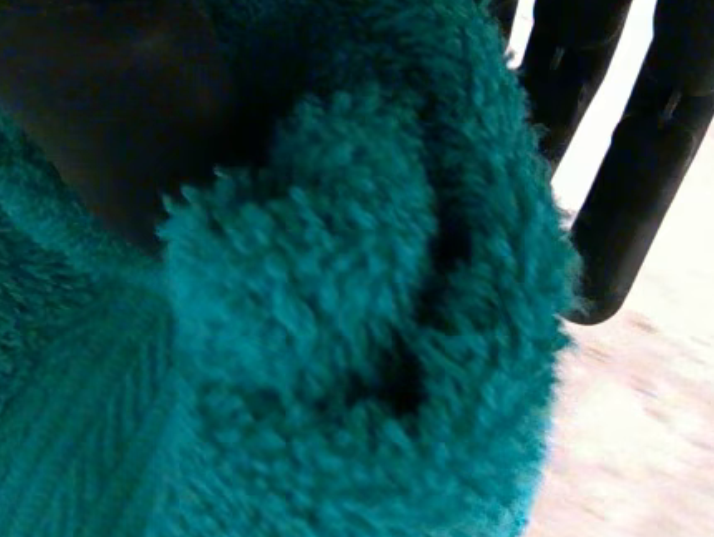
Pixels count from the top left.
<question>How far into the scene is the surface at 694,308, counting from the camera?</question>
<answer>Approximately 22.2 inches.</answer>
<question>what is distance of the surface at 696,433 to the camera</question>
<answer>Approximately 20.5 inches.</answer>
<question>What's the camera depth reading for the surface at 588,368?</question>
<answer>Approximately 21.0 inches.</answer>
